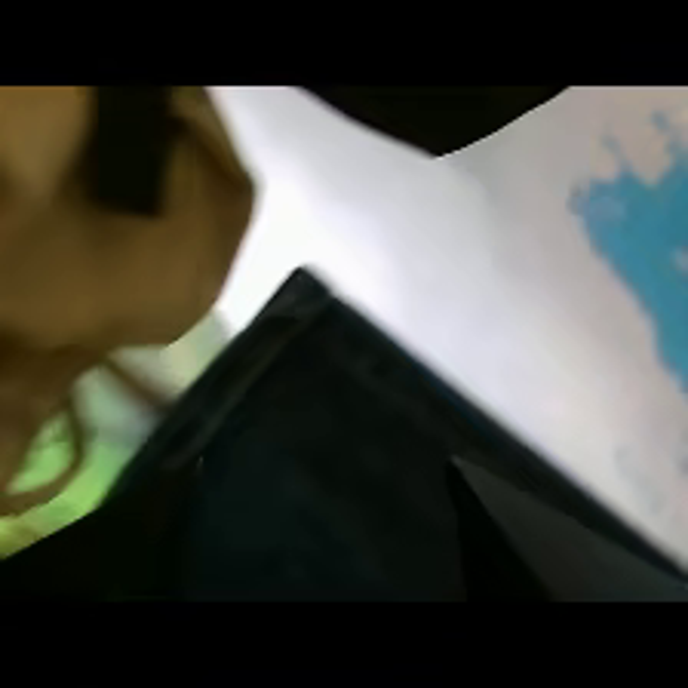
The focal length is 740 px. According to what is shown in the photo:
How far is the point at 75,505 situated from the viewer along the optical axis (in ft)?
1.102

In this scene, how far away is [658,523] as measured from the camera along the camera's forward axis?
0.441 m

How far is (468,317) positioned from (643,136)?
182 millimetres

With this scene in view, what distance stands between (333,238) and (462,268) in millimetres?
78

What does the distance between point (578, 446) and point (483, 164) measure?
174 mm

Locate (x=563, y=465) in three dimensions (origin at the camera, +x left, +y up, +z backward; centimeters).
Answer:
(-14.0, -6.3, -42.4)

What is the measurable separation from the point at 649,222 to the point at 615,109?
0.248 ft

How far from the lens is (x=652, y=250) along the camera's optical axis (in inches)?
18.12

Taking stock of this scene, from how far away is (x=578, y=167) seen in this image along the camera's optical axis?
1.480 ft

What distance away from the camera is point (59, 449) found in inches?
13.25

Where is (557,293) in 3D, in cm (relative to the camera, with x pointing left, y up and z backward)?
(-14.0, 3.7, -43.4)

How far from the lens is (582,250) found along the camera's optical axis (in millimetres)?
443

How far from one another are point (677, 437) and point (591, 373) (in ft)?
0.238

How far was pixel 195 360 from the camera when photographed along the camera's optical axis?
36.1cm

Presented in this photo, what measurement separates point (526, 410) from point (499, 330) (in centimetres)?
4.8

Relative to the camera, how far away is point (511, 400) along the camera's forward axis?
1.370 ft

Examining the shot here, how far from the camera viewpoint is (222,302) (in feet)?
1.208

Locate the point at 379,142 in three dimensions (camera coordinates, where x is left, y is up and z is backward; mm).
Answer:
(-33, 118, -407)
